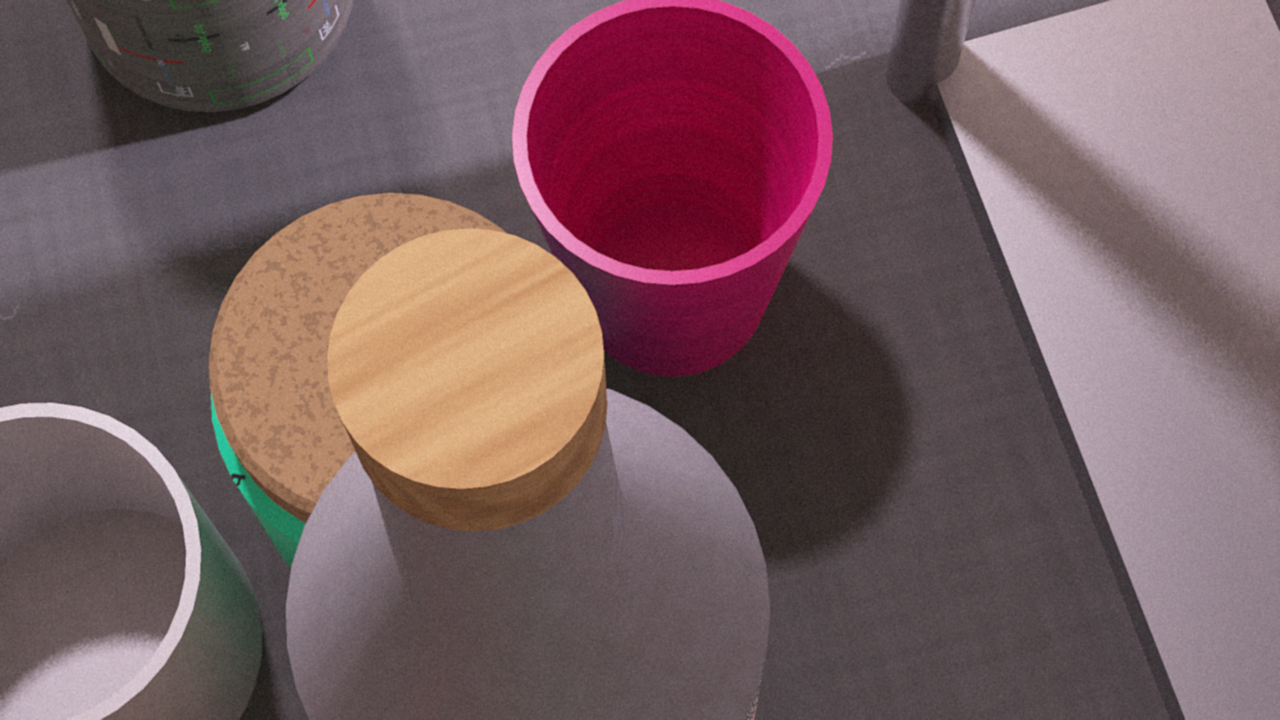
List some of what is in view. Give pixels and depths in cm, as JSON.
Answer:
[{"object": "bottle", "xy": [513, 515], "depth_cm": 25.0}]

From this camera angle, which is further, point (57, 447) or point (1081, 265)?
point (1081, 265)

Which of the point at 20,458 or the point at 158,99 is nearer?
the point at 20,458

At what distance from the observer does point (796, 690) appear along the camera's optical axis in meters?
0.533

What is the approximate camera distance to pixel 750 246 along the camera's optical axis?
56.5cm

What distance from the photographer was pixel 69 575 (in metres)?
0.541

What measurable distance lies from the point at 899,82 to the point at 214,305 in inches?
7.27

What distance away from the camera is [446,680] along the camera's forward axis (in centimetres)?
30.8

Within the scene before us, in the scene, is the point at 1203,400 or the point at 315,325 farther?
the point at 1203,400

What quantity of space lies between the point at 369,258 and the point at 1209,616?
0.717ft

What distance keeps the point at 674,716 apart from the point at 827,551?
0.724ft

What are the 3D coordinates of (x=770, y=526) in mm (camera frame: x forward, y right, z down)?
(547, 32, 41)

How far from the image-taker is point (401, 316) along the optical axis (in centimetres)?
24.4

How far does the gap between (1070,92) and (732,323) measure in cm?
11.8

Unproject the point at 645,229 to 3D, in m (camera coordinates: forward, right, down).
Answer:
(0.570, 0.001, -0.033)

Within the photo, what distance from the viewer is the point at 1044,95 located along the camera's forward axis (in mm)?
572

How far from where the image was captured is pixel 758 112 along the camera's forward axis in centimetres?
51.9

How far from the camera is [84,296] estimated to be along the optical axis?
0.570 metres
